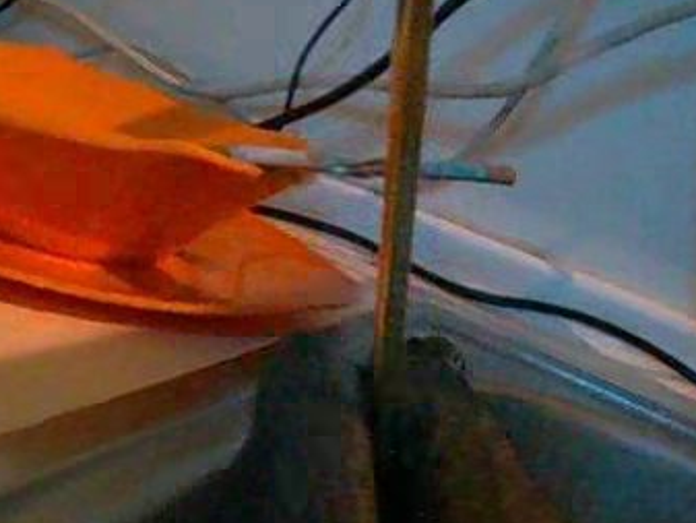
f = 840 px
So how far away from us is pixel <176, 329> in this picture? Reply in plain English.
About 11.7 inches.
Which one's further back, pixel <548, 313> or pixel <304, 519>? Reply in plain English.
That's pixel <548, 313>.
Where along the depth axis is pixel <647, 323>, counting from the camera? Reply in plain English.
It's 17.8 inches away.
